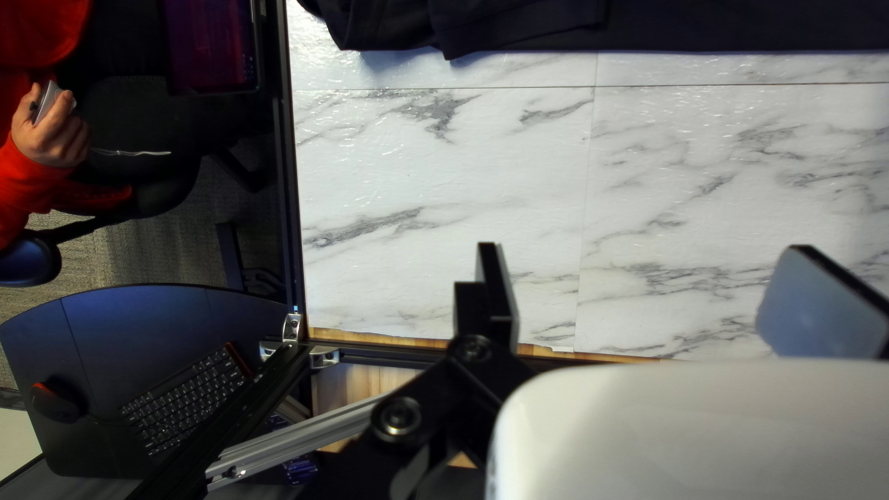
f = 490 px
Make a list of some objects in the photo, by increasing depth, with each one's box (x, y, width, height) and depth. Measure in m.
- black office chair: [0, 148, 266, 140]; 0.789 m
- black desk: [0, 285, 288, 193]; 0.879 m
- black keyboard: [120, 343, 131, 113]; 0.885 m
- black computer mouse: [30, 381, 54, 43]; 0.921 m

